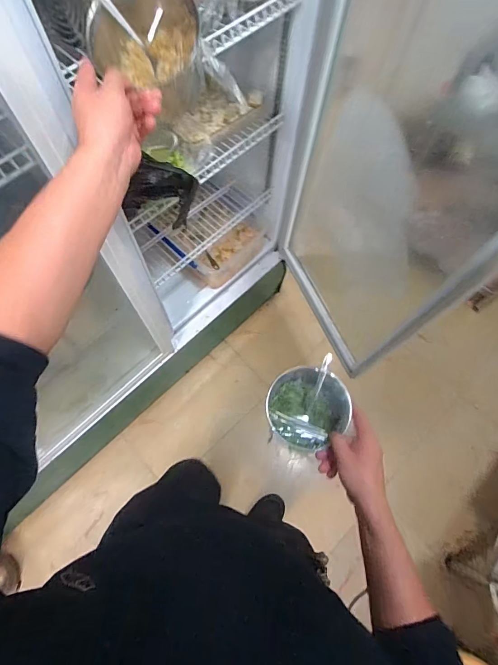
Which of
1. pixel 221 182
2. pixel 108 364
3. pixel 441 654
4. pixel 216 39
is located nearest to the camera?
pixel 441 654

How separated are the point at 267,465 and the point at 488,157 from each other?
1.50m

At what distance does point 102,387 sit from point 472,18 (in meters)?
2.34

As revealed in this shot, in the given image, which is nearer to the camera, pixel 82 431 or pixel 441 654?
pixel 441 654

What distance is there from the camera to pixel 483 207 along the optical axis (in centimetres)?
141.5

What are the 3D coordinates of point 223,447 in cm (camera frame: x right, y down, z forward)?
(-10.9, 48.9, 150.8)

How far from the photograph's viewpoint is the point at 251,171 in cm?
120.2

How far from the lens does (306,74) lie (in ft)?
2.59

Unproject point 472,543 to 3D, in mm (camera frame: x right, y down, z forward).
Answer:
(858, 808, 1356)

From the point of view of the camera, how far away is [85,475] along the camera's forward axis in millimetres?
1438

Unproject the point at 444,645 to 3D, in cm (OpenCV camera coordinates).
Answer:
(22.1, 35.4, 40.0)

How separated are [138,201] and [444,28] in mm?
2079

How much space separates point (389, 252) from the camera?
2.787 feet

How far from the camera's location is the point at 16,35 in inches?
13.91

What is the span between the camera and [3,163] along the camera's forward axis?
1.613 ft

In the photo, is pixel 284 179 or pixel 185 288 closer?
pixel 284 179

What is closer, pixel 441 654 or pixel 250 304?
pixel 441 654

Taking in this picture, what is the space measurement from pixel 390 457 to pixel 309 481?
81.8cm

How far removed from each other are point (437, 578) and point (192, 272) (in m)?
1.57

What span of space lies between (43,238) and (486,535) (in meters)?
1.72

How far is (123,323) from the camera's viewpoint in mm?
1030

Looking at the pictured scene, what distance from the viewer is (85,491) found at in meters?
1.42

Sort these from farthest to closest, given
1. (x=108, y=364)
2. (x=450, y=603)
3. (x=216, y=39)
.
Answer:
(x=450, y=603), (x=108, y=364), (x=216, y=39)
